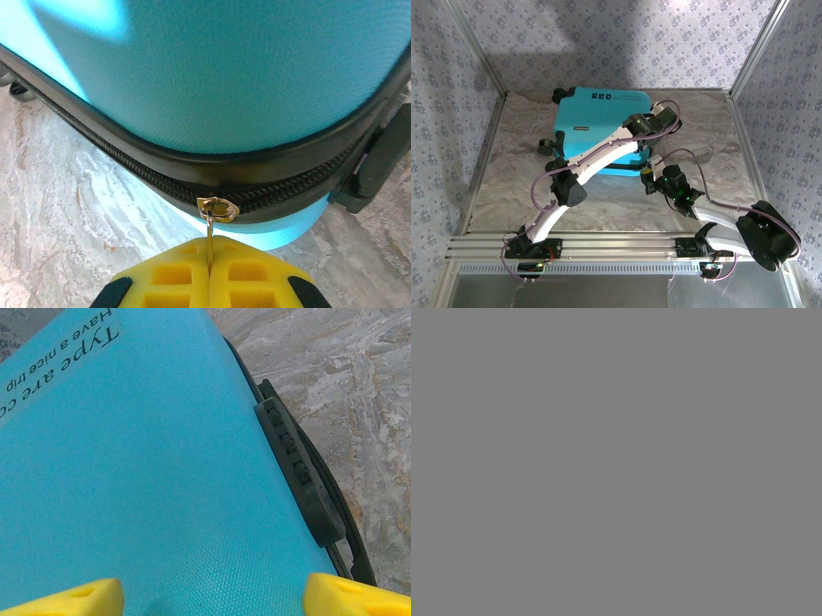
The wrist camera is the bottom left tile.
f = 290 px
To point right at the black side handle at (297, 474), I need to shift 3.6 centimetres to the right and 2.2 centimetres up.
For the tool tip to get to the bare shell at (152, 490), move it 2.5 centimetres to the left, 1.5 centimetres up and 4.1 centimetres forward.
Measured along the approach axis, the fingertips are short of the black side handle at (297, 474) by 4.3 centimetres.
